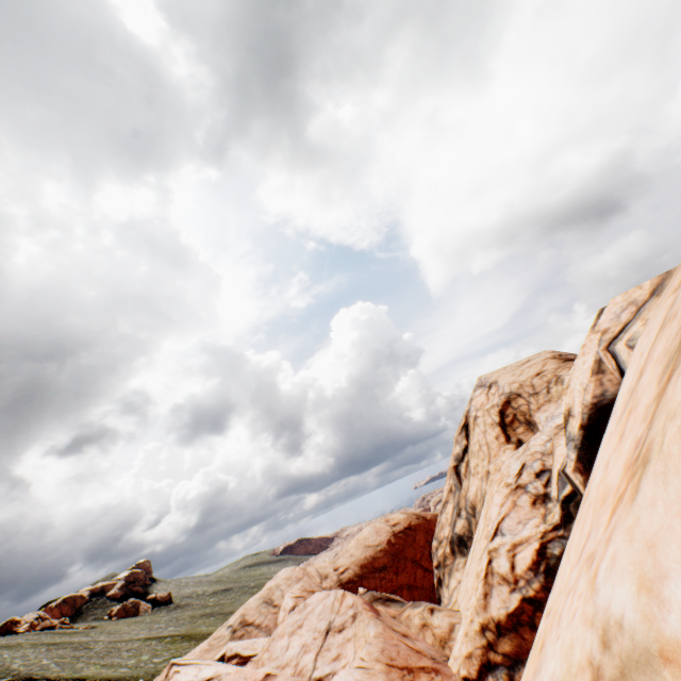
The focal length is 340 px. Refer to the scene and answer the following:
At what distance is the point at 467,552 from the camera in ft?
57.2

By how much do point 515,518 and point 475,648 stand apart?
3.80 m

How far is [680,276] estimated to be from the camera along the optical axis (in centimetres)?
355

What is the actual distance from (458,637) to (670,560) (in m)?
13.4

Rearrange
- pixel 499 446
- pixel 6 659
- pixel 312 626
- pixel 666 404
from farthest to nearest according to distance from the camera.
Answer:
pixel 6 659 → pixel 499 446 → pixel 312 626 → pixel 666 404

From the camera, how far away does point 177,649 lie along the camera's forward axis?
168 ft

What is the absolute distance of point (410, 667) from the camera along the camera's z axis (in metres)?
10.0

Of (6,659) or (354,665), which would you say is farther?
(6,659)

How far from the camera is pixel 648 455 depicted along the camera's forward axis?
1407 millimetres

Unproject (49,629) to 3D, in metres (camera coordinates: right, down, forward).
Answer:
(-52.24, 51.86, 61.12)

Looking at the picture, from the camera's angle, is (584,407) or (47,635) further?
(47,635)

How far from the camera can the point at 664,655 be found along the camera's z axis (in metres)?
1.01

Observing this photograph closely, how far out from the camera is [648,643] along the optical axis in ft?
3.52

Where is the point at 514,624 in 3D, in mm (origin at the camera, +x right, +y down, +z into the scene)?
(4674, 7619, 9148)

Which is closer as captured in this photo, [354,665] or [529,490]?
[354,665]

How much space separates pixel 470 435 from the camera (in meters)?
18.9

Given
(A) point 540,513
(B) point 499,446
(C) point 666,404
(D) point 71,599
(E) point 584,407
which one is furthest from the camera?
(D) point 71,599

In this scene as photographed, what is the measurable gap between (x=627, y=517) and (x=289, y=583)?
29170 millimetres

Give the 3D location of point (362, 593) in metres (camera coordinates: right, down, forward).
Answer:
(1.12, 12.99, 17.50)

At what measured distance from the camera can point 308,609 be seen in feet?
47.8

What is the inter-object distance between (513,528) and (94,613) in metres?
106

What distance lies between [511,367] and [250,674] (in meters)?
17.0

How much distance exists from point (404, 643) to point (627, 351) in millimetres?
11449
